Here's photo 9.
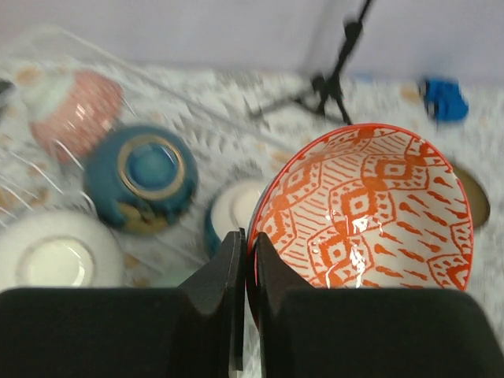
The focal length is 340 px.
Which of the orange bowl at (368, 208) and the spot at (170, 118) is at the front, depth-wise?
the orange bowl at (368, 208)

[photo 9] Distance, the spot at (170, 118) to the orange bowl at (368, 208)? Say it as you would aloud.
three hundred seventy-five millimetres

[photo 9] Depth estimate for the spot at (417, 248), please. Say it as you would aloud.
one hundred seventy-nine millimetres

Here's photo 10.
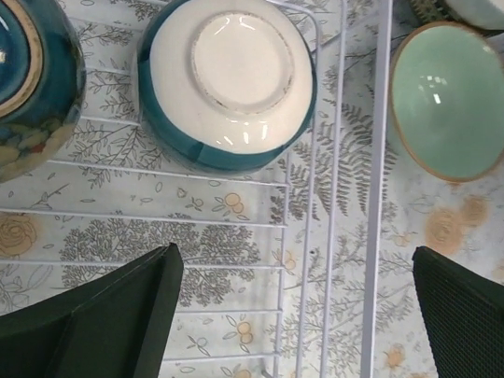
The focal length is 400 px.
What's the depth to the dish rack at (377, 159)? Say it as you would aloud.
two hundred six millimetres

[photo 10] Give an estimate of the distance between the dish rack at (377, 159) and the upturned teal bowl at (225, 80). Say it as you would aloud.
ninety millimetres

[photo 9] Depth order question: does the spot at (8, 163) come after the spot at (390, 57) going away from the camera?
no

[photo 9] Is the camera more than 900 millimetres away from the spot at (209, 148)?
no

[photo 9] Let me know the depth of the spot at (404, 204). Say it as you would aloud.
one hundred seventy-eight millimetres

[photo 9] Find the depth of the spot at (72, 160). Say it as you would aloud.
three hundred sixty-one millimetres

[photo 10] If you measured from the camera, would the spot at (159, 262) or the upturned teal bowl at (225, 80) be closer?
the spot at (159, 262)

